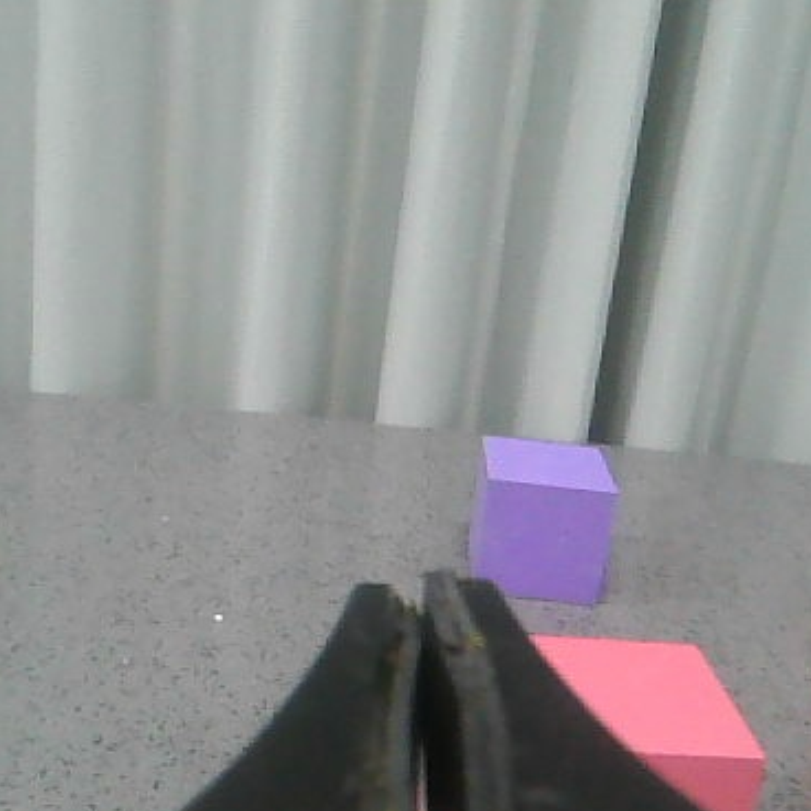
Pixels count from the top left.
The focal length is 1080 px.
What's the grasp width for the purple block near <547, 514>? Answer in centimeters. Format: JSON
Answer:
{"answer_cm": 6.4}
nearer the camera? the pinkish-red block near <660, 708> or the purple block near <547, 514>
Format: JSON
Answer:
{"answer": "pinkish-red block"}
